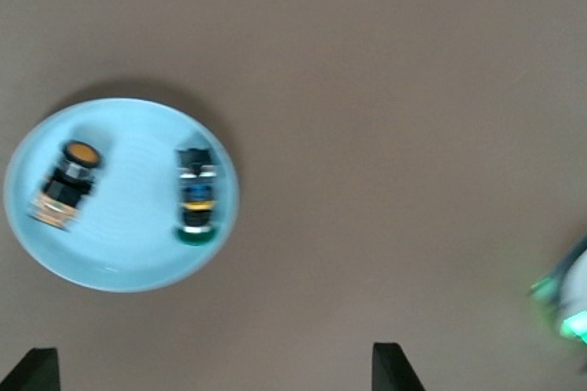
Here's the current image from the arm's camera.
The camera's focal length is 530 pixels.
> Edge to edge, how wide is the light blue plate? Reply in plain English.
Edge to edge, the light blue plate spans 18.7 cm.
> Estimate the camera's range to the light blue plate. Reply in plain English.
The camera sees the light blue plate at a depth of 47.9 cm.
